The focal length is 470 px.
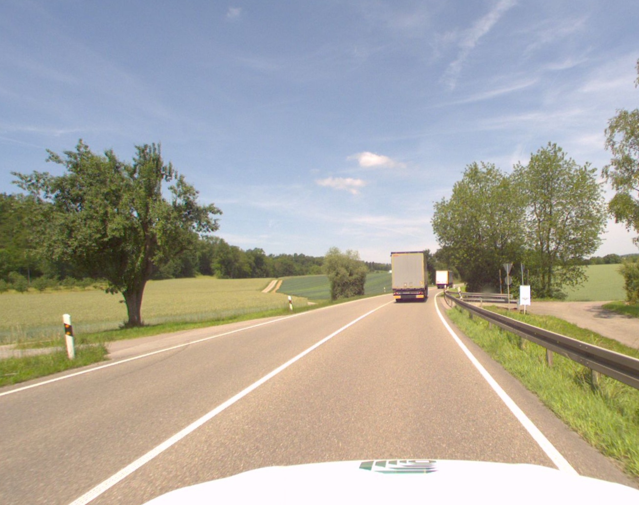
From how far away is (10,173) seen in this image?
29616 mm

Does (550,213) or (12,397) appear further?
(550,213)

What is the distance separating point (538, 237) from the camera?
42.2 metres

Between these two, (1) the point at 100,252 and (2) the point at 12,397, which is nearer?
(2) the point at 12,397

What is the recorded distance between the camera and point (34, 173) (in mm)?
29868

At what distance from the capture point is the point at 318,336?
1426 cm

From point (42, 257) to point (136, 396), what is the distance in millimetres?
24723

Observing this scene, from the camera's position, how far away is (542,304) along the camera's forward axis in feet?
115

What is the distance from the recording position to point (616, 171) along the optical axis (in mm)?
26433

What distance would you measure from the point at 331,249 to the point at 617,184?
5670 cm

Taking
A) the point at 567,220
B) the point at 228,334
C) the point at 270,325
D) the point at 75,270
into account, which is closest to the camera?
the point at 228,334

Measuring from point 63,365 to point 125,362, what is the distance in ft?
3.55

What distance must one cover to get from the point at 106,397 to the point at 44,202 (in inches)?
1019

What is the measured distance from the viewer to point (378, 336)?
1357 centimetres

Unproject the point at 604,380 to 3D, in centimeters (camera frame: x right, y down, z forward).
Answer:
(362, 160, 545)

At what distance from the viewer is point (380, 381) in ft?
23.6

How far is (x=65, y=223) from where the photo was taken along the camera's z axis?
28763 millimetres

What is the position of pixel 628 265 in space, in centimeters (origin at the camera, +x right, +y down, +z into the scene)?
(2514, 103, 3504)

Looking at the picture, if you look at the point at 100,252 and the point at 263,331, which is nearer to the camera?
the point at 263,331

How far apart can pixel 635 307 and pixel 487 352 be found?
2641 centimetres

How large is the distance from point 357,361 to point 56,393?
4942 mm

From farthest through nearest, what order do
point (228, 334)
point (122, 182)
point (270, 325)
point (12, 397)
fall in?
point (122, 182) > point (270, 325) > point (228, 334) > point (12, 397)

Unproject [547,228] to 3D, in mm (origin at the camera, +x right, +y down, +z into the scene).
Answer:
(21684, -2249, 42120)
